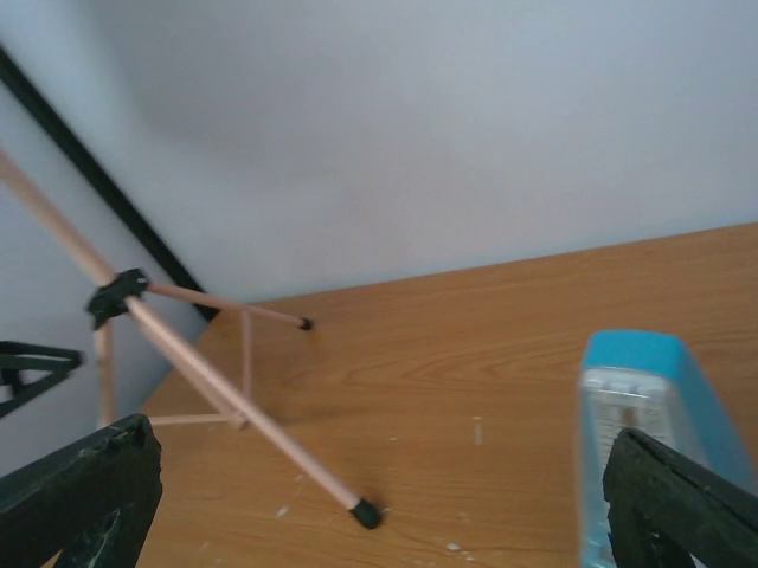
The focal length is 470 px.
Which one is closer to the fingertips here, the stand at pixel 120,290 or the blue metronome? the blue metronome
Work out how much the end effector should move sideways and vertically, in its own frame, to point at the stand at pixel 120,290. 24.8 cm to the left and 13.4 cm down
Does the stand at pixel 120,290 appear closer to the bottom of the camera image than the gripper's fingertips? no
